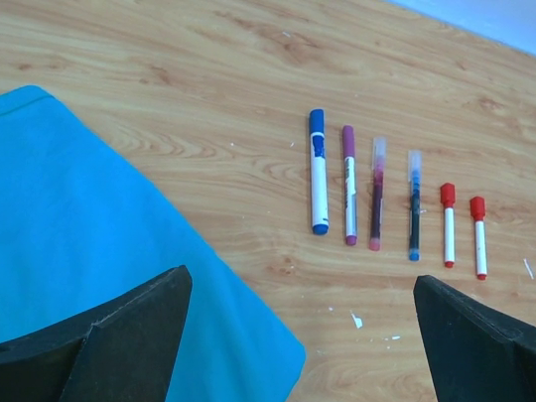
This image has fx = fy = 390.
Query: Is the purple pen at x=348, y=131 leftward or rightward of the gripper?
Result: Right.
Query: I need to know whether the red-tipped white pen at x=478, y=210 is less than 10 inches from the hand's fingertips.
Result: Nope.
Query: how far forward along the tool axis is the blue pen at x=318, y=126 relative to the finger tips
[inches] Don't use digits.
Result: Eleven inches.
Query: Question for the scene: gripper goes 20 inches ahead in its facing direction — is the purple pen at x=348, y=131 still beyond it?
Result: Nope.
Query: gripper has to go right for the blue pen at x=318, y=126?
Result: Yep.
